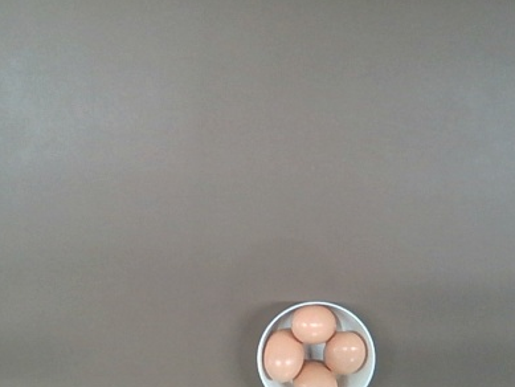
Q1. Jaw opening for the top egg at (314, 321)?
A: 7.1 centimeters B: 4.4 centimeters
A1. B

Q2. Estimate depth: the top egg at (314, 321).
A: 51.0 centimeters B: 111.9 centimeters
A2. A

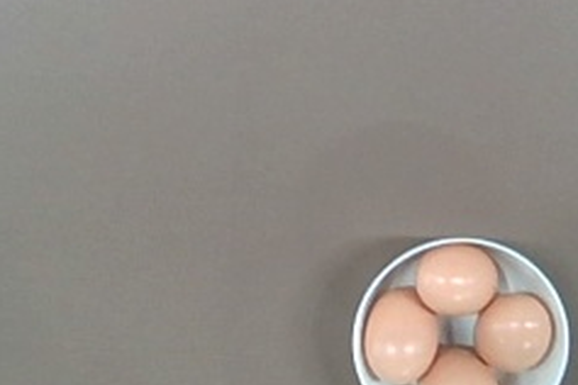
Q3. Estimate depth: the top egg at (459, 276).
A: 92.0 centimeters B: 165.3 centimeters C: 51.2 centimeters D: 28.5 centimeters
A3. C

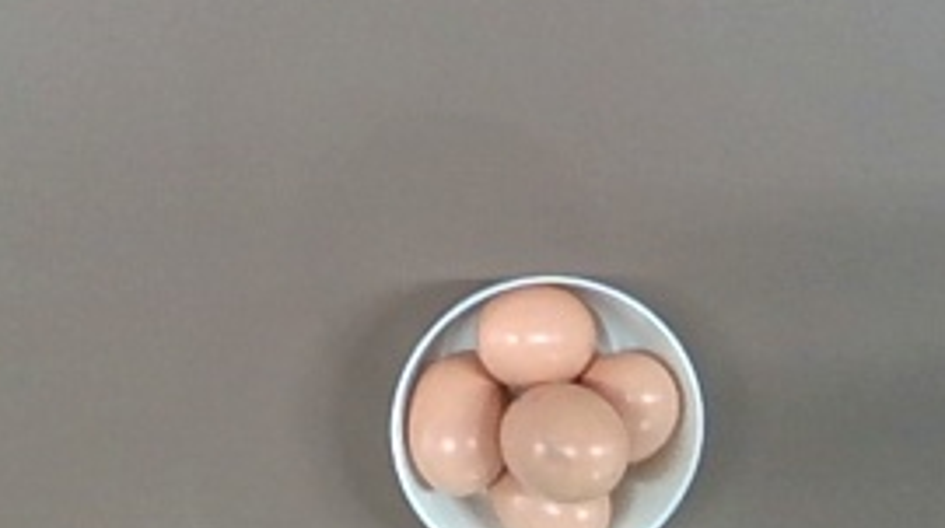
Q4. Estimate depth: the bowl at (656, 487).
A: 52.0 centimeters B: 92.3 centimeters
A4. A

